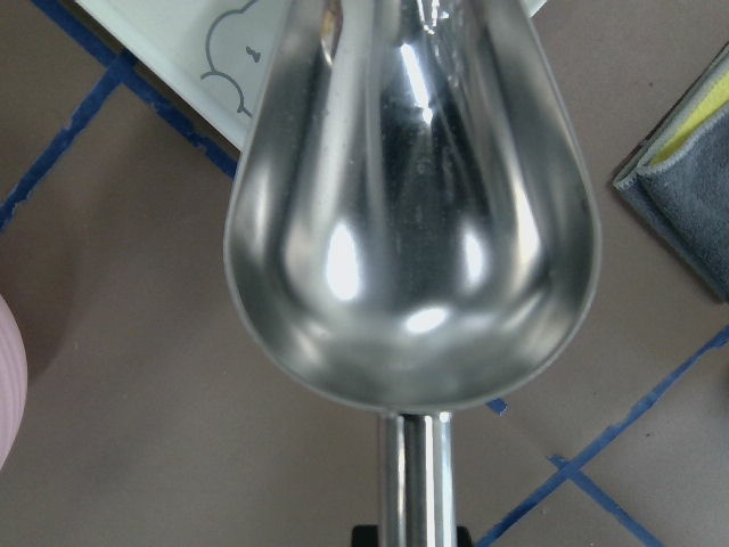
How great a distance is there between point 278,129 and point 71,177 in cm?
20.1

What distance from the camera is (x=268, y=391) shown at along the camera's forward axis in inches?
13.94

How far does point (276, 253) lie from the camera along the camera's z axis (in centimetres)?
14.9

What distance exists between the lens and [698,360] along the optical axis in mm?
365

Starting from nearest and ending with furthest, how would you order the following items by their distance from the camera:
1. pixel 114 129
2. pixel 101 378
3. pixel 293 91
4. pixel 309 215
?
pixel 309 215
pixel 293 91
pixel 114 129
pixel 101 378

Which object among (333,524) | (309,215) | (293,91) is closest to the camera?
(309,215)

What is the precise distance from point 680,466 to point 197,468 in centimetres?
35.0

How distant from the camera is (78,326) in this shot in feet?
1.098

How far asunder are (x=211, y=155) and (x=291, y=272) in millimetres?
192

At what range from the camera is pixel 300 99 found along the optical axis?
17.3 centimetres

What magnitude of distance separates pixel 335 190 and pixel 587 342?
10.42 inches

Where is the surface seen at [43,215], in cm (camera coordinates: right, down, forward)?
(-19.3, -3.3, 31.5)

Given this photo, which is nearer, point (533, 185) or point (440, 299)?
point (440, 299)

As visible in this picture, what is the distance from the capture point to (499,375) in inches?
5.37

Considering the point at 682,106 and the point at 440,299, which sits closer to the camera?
the point at 440,299

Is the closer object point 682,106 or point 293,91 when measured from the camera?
point 293,91

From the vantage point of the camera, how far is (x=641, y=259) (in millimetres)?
343

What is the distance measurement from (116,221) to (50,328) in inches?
3.33

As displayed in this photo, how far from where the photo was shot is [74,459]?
36.0 centimetres

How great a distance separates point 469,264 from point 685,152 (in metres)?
0.233

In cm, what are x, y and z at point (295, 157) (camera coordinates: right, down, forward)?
(-2.2, -3.5, 16.4)

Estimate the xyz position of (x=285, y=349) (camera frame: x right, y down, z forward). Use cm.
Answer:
(-2.1, 2.0, 13.8)

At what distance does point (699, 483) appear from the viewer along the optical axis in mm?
392
